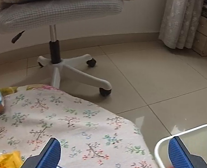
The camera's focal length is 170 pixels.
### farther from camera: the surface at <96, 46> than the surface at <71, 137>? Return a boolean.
true

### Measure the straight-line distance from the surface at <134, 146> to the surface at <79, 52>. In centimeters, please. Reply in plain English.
In the real scene, the surface at <134, 146> and the surface at <79, 52> are separated by 105.9 cm, point to point.

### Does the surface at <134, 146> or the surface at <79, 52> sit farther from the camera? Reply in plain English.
As for the surface at <134, 146> and the surface at <79, 52>, the farther away is the surface at <79, 52>.

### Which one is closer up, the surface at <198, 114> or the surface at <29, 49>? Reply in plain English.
From the camera's viewpoint, the closer of the surface at <198, 114> and the surface at <29, 49> is the surface at <198, 114>.

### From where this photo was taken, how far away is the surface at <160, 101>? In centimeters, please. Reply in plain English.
The camera sees the surface at <160, 101> at a depth of 87.1 cm.

